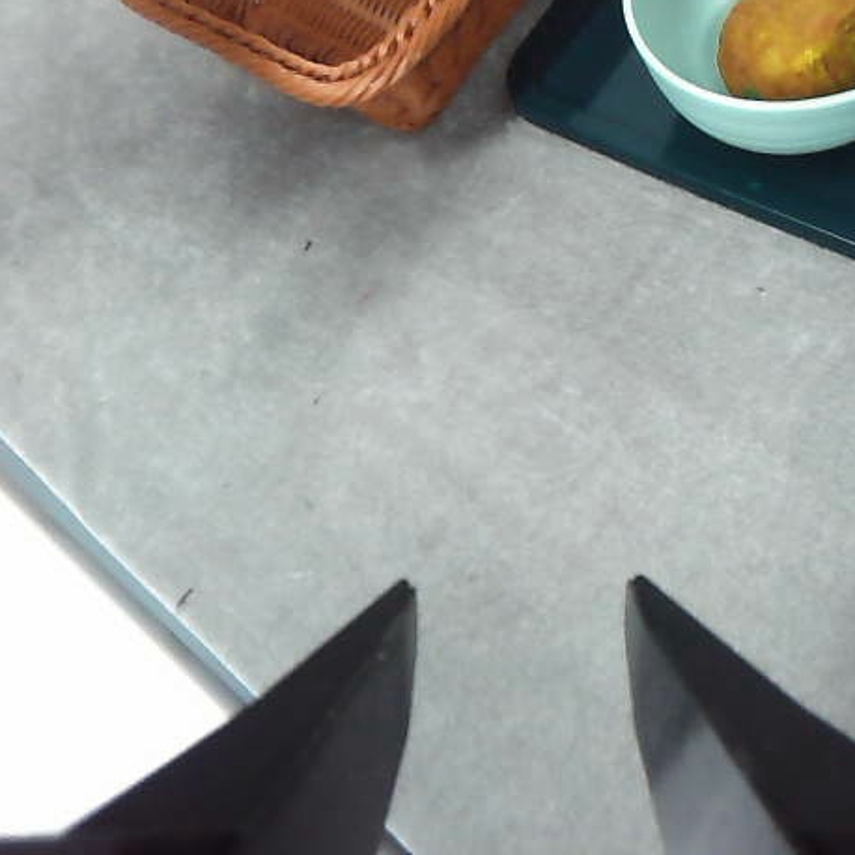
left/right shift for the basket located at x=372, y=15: 0.069 m left.
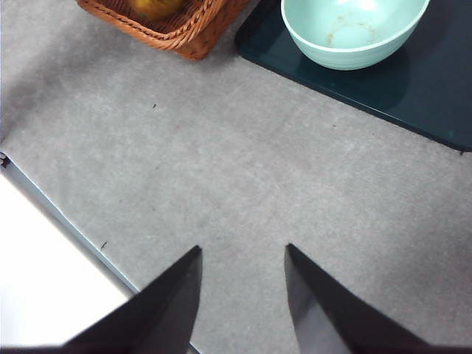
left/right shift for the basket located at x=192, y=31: 0.047 m left.
